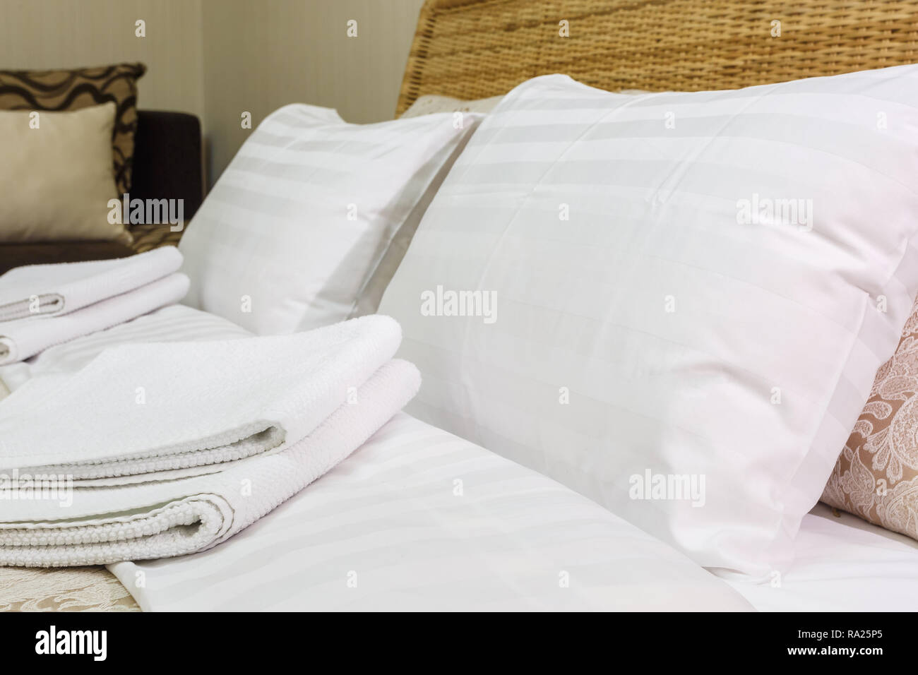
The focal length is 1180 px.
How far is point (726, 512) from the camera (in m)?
1.284
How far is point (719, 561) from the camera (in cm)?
127.9
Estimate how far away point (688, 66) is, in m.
1.956
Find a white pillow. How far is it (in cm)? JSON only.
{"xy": [311, 214], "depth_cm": 199.4}
